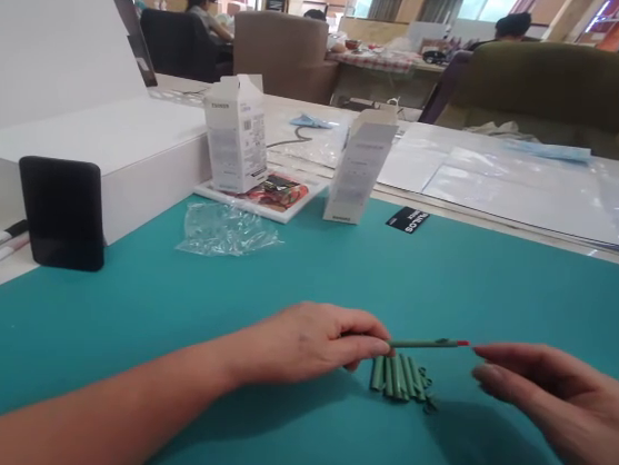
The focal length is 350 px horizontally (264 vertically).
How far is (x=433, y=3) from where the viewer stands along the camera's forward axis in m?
5.748

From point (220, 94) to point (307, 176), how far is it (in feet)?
0.840

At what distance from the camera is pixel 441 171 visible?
2.658 feet

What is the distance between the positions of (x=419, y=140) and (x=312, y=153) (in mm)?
410

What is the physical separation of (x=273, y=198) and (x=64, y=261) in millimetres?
319

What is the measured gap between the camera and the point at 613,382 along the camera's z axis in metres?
0.253

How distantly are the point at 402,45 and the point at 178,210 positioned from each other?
13.476 ft

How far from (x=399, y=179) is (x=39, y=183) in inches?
24.59

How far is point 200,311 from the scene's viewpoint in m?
0.384

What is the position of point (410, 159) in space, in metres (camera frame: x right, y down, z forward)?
(0.241, -0.238, 0.854)

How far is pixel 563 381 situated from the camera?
0.265 metres

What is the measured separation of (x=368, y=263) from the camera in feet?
1.634

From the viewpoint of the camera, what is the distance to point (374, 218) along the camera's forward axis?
58.7 centimetres

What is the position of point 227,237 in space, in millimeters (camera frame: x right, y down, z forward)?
(-110, 9, 462)

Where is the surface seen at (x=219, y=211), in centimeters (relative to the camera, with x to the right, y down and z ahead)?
(-13.5, -4.1, 51.0)

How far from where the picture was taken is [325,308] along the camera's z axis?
11.15 inches

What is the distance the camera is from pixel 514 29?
248.0 centimetres
